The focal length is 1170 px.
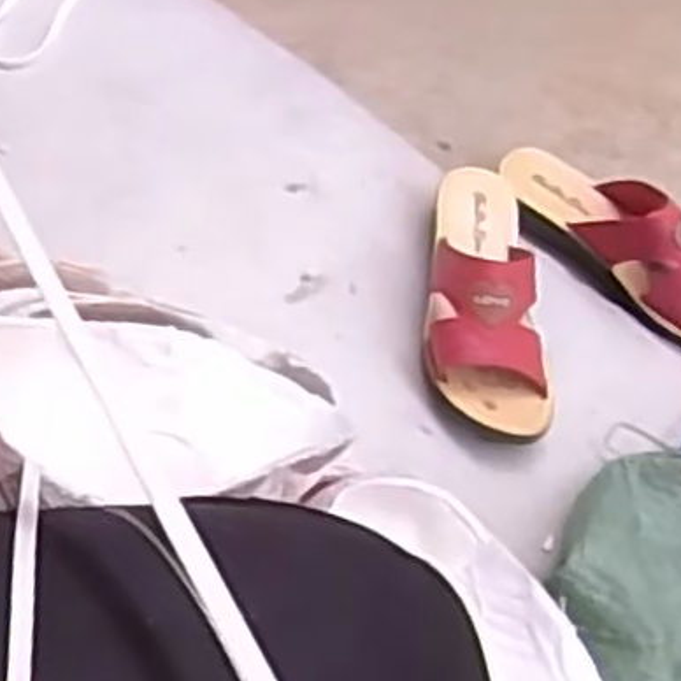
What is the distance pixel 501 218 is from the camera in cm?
92.9

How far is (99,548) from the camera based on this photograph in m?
0.384

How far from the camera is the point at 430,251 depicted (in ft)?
3.034

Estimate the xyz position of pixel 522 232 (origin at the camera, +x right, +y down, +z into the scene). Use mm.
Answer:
(146, -89, 961)

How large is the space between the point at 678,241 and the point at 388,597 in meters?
0.559

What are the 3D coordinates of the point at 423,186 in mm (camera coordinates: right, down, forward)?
(68, -125, 955)

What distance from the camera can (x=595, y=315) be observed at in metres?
0.934

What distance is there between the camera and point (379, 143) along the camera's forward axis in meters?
0.989

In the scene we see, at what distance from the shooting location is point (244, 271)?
908mm

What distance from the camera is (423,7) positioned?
111.2cm

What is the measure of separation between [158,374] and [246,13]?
58.1 cm

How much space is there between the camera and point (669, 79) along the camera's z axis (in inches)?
43.35

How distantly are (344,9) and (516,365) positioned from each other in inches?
16.63

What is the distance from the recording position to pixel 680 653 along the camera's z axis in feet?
2.614

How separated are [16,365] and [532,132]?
62.4 cm

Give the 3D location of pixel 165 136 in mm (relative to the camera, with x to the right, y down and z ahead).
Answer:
(-147, -171, 965)

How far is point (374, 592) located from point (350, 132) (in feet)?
2.068

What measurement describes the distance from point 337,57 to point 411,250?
0.226 meters
